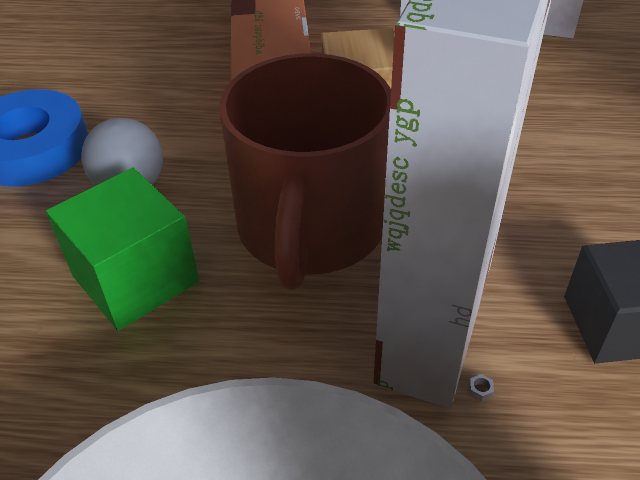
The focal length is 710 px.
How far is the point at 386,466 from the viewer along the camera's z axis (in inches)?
9.81

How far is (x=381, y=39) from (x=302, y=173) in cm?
15.4

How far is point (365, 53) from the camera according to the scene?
0.41 m

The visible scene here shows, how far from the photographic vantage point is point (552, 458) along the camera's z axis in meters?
0.29

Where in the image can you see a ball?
[121, 150]

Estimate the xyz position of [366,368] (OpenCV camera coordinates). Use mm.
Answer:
(21, 57, 317)

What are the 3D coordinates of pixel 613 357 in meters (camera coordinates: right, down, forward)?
(0.128, 0.051, 0.312)

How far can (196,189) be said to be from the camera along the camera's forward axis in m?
0.40

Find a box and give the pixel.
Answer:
(448,179)

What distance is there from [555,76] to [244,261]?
25.1 centimetres

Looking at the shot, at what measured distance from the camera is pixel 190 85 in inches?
18.59

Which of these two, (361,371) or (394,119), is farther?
(361,371)

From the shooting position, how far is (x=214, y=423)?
0.26 metres

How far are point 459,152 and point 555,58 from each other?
12.54 inches

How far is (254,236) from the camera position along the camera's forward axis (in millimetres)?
352

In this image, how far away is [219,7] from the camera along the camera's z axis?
54.3cm

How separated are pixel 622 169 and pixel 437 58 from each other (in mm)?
259

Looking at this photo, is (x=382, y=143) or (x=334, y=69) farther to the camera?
(x=334, y=69)

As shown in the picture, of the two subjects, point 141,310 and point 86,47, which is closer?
point 141,310
